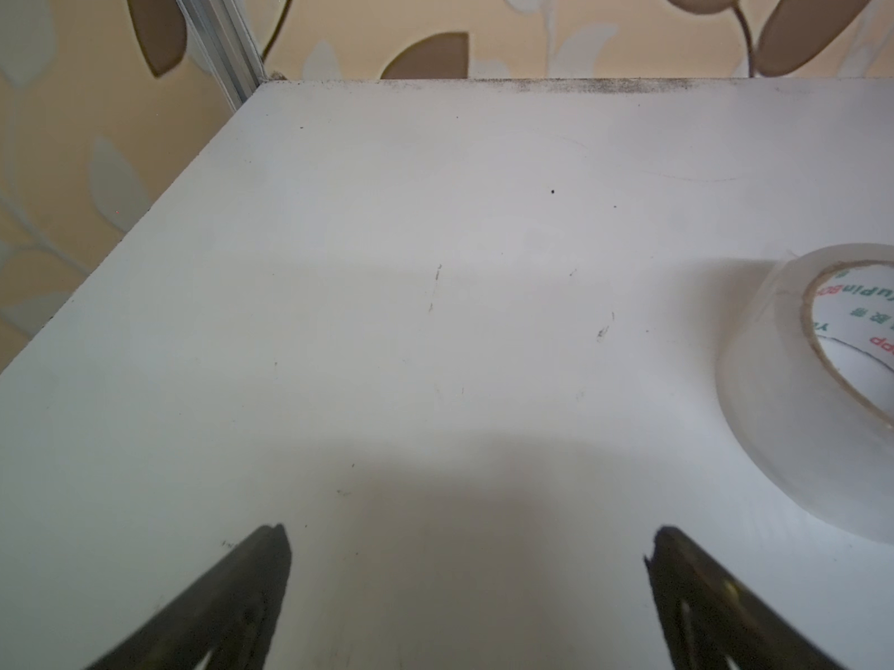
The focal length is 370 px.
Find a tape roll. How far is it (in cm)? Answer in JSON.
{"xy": [862, 366], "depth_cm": 17.1}
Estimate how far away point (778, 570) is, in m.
0.131
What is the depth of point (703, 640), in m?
0.078
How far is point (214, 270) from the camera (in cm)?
23.8
